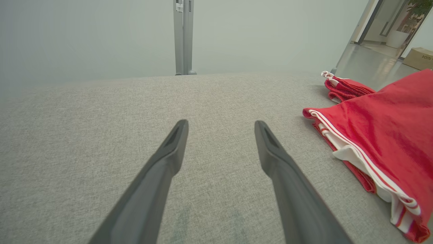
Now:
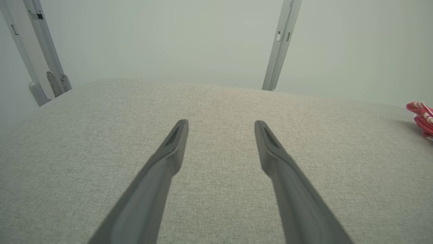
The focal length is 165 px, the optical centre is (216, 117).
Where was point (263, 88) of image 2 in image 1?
[177, 71]
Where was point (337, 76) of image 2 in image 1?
[249, 48]
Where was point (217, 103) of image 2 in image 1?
[73, 113]
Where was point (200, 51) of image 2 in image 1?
[76, 35]
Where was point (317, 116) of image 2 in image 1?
[221, 101]
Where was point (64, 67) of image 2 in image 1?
out of view
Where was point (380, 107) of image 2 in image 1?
[287, 75]
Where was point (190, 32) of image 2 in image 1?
[51, 8]
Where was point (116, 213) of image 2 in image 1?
on the gripper
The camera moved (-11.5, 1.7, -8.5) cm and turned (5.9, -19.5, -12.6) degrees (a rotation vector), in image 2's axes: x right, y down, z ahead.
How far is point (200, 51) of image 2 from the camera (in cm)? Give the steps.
In image 1: (76, 35)
Lens distortion: too large to triangulate
Depth ≈ 72.1 cm
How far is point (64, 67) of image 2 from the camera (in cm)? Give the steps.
In image 1: out of view, so can't triangulate
Depth ≈ 75.6 cm
